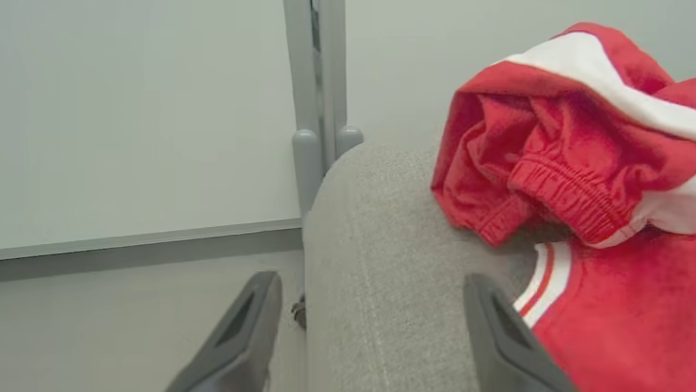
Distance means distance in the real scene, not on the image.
[request] Checking: how far is the point at (623, 161) from the point at (215, 283)?
[reply] 683 mm
[request] Need depth of the point at (511, 16) from the camera.
[reply] 667 mm
[request] In this picture, how far from the camera is the point at (215, 283)?
[reply] 764 mm
[request] The point at (47, 352) is how far from the point at (339, 220)?
[reply] 559 mm
[request] please estimate depth for the point at (47, 352)
[reply] 652 mm
[request] what's the real distance the point at (542, 182) to the point at (511, 16)
[reply] 544 mm
[request] distance camera the point at (623, 161)
[reply] 193 mm
